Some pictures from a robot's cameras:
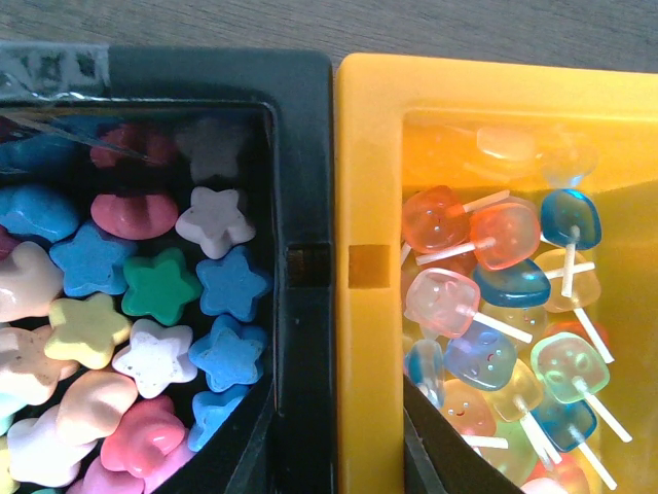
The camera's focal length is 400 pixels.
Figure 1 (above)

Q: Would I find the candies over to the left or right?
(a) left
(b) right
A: (a)
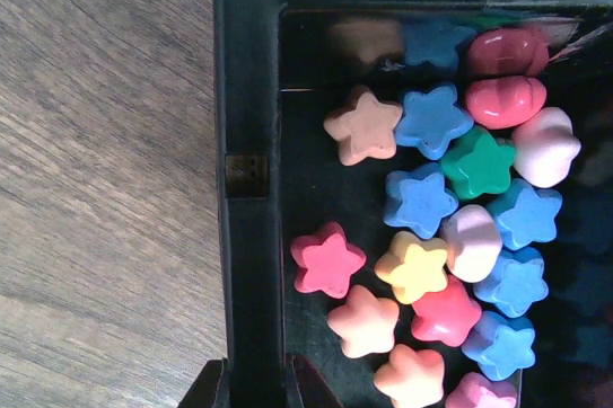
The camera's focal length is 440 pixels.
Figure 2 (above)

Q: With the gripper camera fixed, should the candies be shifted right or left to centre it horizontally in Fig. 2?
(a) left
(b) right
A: (a)
